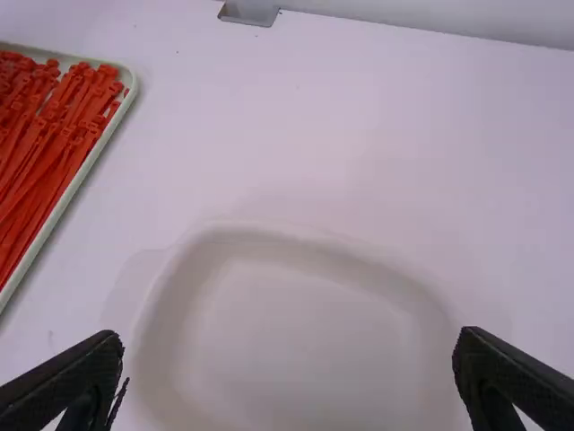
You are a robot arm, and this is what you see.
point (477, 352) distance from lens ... 84 mm
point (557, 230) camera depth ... 256 mm
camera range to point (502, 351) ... 75 mm
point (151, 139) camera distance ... 320 mm
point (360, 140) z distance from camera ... 303 mm
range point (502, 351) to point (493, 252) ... 205 mm
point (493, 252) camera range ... 253 mm
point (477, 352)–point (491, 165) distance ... 245 mm
